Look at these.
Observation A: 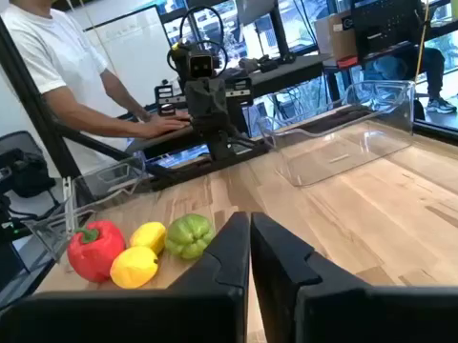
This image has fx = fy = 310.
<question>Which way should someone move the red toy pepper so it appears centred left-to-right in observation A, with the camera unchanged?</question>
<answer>Right.</answer>
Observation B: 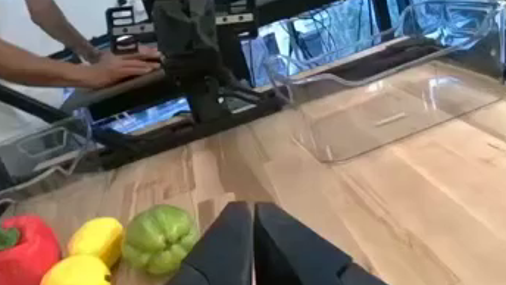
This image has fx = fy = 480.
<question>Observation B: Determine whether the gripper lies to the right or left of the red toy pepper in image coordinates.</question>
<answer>Right.</answer>
